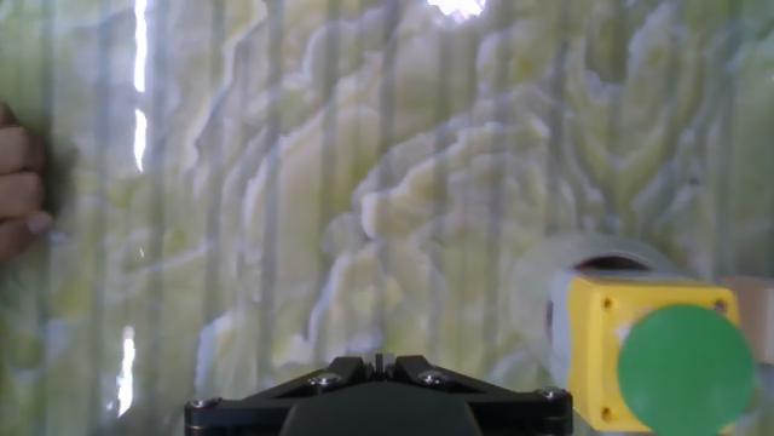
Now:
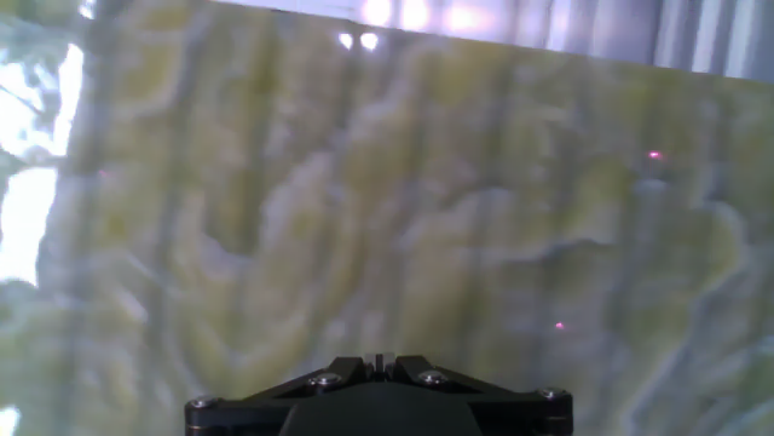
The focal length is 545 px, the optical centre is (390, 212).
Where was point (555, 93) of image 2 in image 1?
out of view
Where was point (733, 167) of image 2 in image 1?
out of view
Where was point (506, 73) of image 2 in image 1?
out of view
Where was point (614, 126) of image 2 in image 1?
out of view
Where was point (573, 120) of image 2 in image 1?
out of view
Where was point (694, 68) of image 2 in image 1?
out of view
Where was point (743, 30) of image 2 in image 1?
out of view
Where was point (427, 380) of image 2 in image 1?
on the gripper
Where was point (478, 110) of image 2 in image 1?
out of view
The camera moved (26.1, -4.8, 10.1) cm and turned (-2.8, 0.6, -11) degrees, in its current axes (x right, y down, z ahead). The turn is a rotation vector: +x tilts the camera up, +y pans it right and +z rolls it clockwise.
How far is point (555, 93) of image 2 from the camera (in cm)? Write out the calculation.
Same point in image 1: out of view, so can't triangulate
Depth by eye ≈ 27.6 cm
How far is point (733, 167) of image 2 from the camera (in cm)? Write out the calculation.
Same point in image 1: out of view, so can't triangulate
Depth by eye ≈ 27.9 cm
